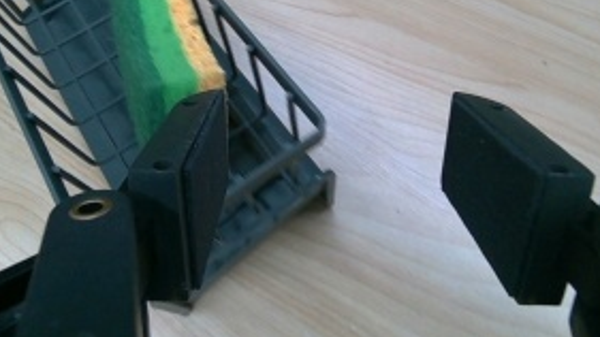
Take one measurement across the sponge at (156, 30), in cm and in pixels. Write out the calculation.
True size ≈ 3.2 cm
Edges: (115, 40), (196, 22)
Apparent size = √((196 - 115)² + (40 - 22)²) = 83 px
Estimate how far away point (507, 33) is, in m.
0.30
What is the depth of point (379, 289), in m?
0.23
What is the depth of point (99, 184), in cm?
26.8
